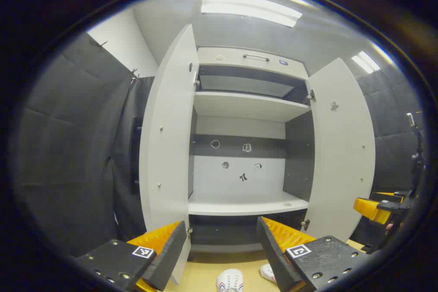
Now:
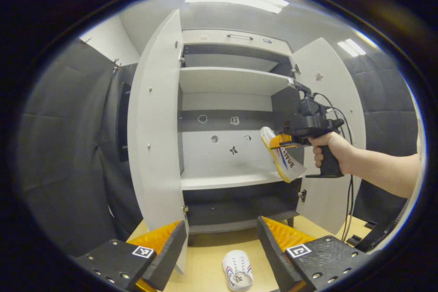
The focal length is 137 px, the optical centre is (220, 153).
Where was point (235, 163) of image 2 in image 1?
[243, 191]
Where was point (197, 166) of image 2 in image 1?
[206, 191]
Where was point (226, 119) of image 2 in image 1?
[239, 145]
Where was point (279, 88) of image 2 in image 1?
[294, 116]
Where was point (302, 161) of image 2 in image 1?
[309, 191]
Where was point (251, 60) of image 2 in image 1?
[267, 84]
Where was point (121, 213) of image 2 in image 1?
[126, 221]
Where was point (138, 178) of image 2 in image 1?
[147, 214]
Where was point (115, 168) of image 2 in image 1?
[126, 180]
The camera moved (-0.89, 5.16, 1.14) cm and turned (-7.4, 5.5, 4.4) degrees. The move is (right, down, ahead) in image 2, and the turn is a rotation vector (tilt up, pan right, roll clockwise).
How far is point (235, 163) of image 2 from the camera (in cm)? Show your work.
Match in image 1: (243, 191)
Lens distortion: too large to triangulate
Depth: about 63.9 cm
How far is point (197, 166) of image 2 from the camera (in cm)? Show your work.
Match in image 1: (206, 191)
Lens distortion: too large to triangulate
Depth: about 61.8 cm
